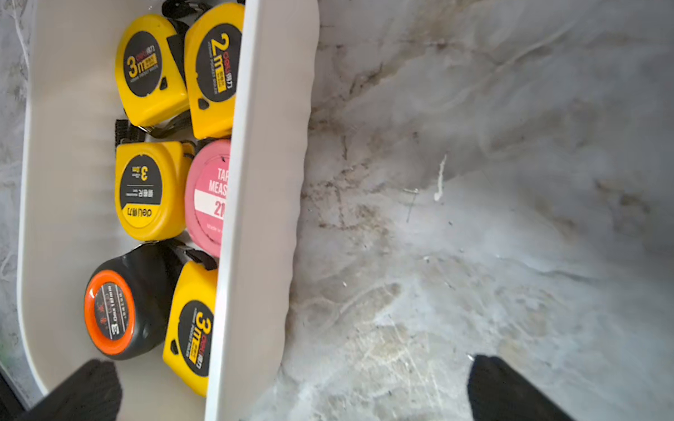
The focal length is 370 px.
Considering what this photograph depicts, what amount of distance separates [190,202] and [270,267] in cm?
6.8

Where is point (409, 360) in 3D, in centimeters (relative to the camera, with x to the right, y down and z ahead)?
(3.0, 5.9, 17.5)

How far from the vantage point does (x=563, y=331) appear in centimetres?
14.8

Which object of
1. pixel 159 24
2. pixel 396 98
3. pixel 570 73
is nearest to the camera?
pixel 570 73

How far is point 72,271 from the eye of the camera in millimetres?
229

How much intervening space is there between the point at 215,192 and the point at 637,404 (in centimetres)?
17.9

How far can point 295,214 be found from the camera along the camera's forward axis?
0.598 ft

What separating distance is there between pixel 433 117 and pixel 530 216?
50mm

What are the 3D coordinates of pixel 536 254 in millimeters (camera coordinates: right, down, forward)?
(71, 14, 149)

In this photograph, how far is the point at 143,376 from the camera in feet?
0.700

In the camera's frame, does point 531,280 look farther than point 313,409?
No

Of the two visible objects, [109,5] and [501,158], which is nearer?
[501,158]

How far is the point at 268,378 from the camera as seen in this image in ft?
0.617

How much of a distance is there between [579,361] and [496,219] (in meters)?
0.051

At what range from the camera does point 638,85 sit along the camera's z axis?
0.427 ft

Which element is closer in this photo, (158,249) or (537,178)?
(537,178)

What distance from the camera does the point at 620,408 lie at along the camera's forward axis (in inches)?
5.68

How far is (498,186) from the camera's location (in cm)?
15.1

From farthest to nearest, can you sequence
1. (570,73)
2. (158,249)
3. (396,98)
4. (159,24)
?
1. (158,249)
2. (159,24)
3. (396,98)
4. (570,73)

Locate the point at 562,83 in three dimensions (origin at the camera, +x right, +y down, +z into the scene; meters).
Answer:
(0.079, -0.043, 0.139)

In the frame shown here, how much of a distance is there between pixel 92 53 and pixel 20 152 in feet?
0.684

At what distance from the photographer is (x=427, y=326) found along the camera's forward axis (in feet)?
0.557

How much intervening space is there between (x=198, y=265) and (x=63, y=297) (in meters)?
0.100
